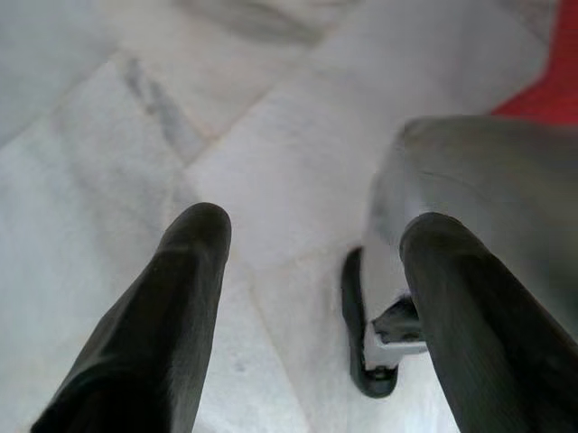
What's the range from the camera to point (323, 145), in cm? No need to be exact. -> 53 cm
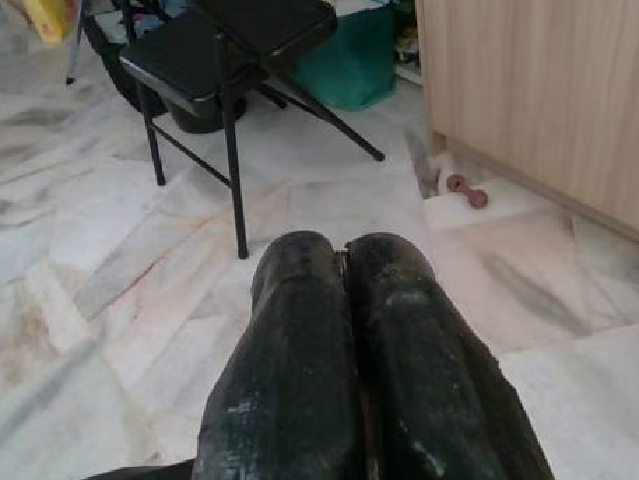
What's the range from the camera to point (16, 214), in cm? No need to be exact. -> 156 cm
